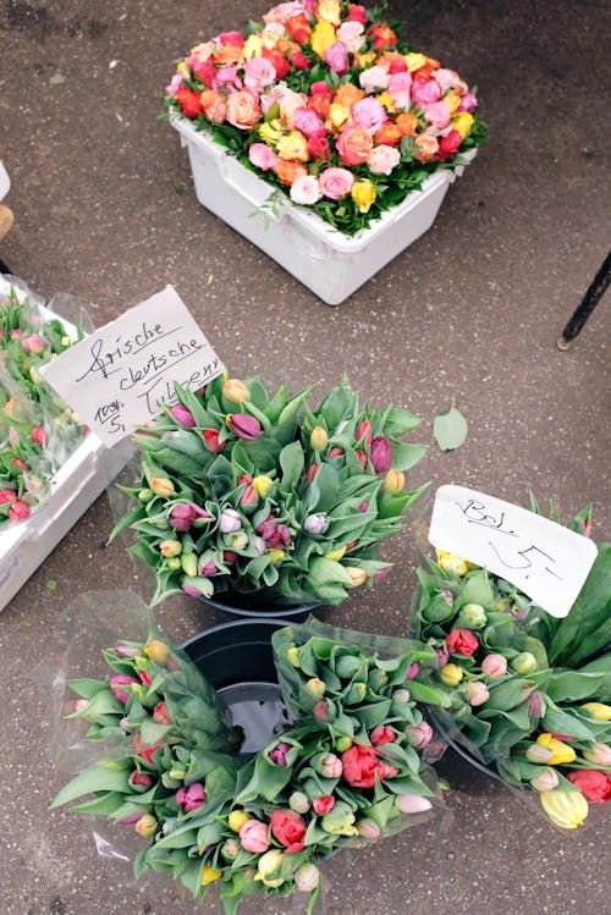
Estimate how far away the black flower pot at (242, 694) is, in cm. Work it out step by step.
Endpoints: (244, 619), (244, 754)
Real size: about 19.8 cm
Apparent size = 754 - 619 = 135 px
Focal length: about 750 px
Distance from the camera = focal length * real size / apparent size = 750 * 19.8 / 135 = 110.0 cm
